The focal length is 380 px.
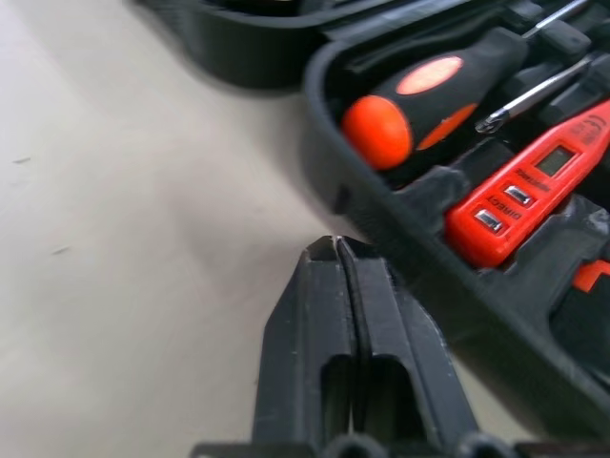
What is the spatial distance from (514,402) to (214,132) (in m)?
0.109

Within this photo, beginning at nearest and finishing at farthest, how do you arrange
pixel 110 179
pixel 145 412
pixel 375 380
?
1. pixel 375 380
2. pixel 145 412
3. pixel 110 179

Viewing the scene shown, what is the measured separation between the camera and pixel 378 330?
62mm

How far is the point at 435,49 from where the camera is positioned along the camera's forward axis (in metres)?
0.125

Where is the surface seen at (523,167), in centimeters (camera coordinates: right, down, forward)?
(6.3, -1.8, 10.8)

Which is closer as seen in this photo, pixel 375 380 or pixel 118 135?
pixel 375 380

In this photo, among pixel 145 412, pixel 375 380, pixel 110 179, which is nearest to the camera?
pixel 375 380

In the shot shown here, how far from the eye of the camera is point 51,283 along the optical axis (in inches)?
3.58

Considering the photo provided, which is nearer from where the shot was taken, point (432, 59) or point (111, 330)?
point (111, 330)

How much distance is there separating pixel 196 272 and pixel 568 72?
0.465ft

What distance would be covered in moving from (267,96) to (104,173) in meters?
0.056

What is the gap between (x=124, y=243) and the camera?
3.86 inches

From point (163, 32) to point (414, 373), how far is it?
0.135 m

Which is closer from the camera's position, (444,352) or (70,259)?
(444,352)

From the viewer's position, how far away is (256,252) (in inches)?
4.02

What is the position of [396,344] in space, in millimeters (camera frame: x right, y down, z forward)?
(15, 18, 60)

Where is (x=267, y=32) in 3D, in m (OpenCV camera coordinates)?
(-0.011, -0.057, 0.108)

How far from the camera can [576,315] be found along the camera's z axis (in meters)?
0.091

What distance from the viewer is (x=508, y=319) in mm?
76

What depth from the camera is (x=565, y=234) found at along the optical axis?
0.101 meters

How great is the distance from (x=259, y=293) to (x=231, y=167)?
3.9 cm

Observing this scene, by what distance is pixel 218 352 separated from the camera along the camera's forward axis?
0.089 metres

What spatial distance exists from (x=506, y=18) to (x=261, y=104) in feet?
0.329
